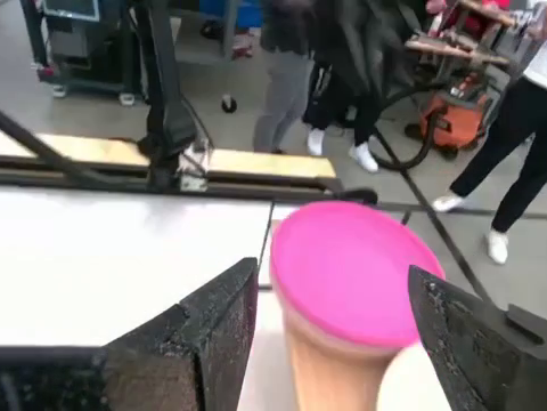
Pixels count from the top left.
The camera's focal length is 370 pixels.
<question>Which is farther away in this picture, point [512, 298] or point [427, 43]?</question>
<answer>point [427, 43]</answer>
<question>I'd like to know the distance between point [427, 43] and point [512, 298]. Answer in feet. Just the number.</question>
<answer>6.7</answer>
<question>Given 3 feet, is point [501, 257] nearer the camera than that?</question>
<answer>No</answer>
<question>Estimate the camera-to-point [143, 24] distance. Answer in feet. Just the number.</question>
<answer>1.8</answer>
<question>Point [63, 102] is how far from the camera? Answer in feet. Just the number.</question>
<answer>8.2</answer>
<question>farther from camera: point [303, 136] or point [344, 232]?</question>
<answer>point [303, 136]</answer>
